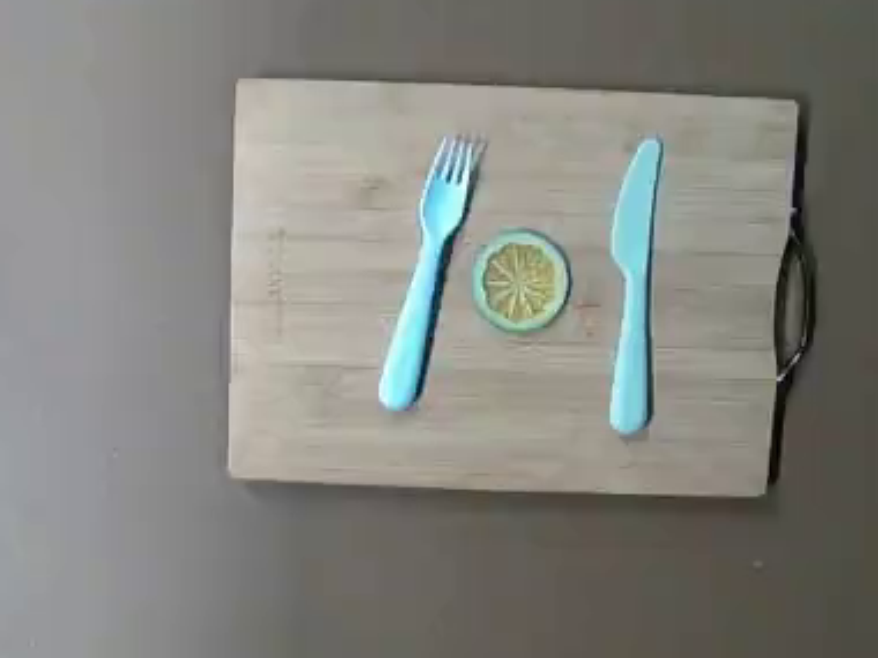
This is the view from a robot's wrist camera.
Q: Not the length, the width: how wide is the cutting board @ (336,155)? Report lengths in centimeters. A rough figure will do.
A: about 33 centimeters
